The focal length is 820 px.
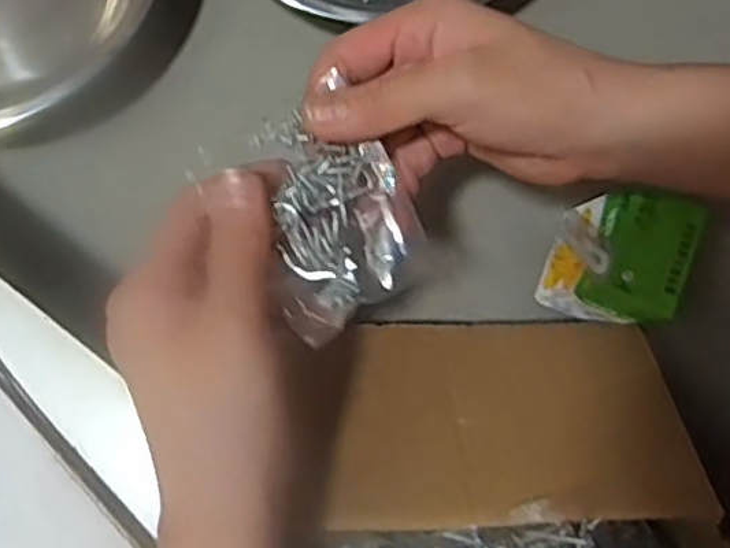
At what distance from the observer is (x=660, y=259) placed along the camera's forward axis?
1.418ft

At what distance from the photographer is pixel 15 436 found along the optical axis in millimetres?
341

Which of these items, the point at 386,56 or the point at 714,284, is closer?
the point at 386,56

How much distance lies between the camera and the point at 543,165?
1.116 ft

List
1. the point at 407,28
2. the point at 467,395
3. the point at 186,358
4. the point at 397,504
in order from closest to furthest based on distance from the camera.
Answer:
the point at 186,358 < the point at 407,28 < the point at 397,504 < the point at 467,395

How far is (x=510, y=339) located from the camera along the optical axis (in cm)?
46.3

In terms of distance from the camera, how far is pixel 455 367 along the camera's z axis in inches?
17.65

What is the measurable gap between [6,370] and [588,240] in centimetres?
31.0

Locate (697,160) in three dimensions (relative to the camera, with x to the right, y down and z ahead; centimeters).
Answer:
(13.7, -4.7, 34.1)

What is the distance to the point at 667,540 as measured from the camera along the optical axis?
0.438 metres

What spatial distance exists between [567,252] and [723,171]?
160mm

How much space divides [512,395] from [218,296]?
20.4 cm

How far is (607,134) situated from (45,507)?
0.274 m

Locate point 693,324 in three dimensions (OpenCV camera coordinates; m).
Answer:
(0.208, 0.031, 0.532)

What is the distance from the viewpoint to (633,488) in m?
0.405

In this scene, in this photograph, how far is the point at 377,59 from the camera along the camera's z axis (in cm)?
33.6

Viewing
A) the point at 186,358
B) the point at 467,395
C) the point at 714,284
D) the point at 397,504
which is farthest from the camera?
the point at 714,284

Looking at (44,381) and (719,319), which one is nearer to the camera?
(44,381)

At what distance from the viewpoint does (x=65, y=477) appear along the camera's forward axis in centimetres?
34.1

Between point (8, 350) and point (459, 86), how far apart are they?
0.739 feet

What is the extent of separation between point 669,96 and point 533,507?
0.194 metres

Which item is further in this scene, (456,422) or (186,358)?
(456,422)

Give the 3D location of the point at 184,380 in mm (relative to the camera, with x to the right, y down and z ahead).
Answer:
(-65, 38, 293)
